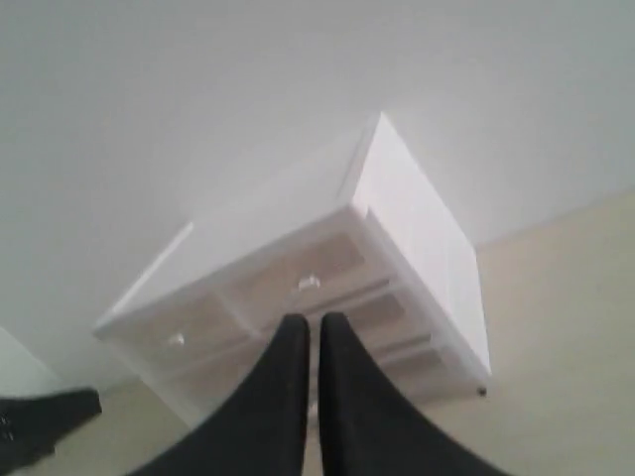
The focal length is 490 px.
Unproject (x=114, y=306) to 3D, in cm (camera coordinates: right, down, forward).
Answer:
(-23.5, 10.5, 57.3)

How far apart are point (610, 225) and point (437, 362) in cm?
27.3

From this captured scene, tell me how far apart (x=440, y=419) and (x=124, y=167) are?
560mm

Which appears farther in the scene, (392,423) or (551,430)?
(551,430)

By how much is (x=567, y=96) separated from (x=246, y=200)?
1.375 ft

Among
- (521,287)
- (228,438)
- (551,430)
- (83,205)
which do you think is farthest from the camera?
(83,205)

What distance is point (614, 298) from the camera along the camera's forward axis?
18.83 inches

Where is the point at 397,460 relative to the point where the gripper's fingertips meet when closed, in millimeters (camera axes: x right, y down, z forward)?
(11, -1, -58)

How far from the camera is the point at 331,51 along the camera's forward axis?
59.4 cm

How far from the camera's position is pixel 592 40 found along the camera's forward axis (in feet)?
1.766

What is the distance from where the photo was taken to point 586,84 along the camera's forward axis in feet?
1.843

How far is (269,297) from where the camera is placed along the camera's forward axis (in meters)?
0.482

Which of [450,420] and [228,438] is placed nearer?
[228,438]

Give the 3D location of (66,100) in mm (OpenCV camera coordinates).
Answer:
(-358, -167, 709)

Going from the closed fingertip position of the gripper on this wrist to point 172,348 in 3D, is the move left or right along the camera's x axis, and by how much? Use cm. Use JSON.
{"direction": "left", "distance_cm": 16.1}

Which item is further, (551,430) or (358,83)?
(358,83)

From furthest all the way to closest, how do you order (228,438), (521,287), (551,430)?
1. (521,287)
2. (551,430)
3. (228,438)

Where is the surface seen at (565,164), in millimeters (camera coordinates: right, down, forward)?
(309, -66, 613)

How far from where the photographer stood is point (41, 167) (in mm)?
785

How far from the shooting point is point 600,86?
56.0 cm

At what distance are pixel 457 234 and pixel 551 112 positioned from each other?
18.6 cm

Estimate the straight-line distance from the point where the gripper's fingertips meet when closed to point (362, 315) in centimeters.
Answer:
36.6

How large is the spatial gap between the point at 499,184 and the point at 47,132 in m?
0.661

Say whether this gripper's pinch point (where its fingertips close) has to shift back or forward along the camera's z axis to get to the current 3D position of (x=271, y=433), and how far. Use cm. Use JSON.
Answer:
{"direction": "back", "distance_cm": 5.1}

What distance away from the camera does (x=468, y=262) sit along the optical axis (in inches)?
24.87

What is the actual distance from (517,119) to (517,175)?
75 millimetres

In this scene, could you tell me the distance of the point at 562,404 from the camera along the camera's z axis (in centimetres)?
41.6
